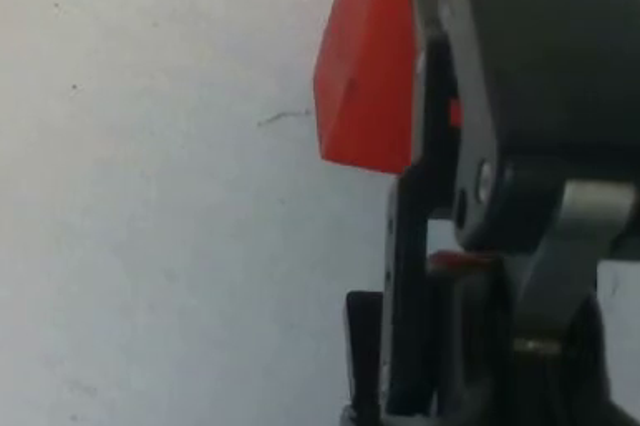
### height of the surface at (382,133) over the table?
0.052 m.

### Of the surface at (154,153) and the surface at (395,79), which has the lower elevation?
The surface at (154,153).

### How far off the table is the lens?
0.273 m.

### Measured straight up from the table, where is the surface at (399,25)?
0.052 m.

